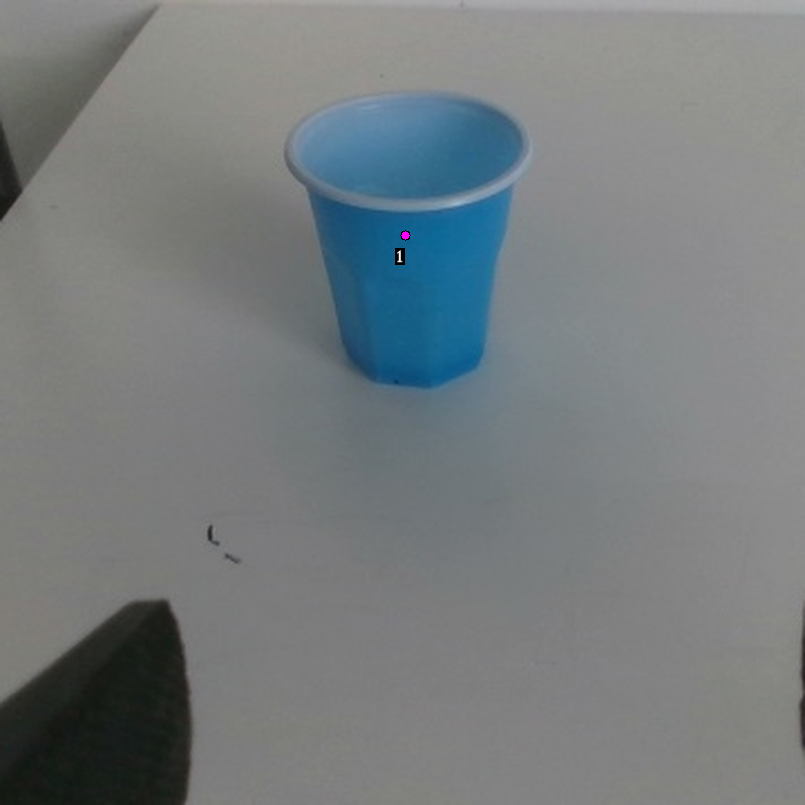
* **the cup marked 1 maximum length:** 0.095m.
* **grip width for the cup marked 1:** 0.060m.
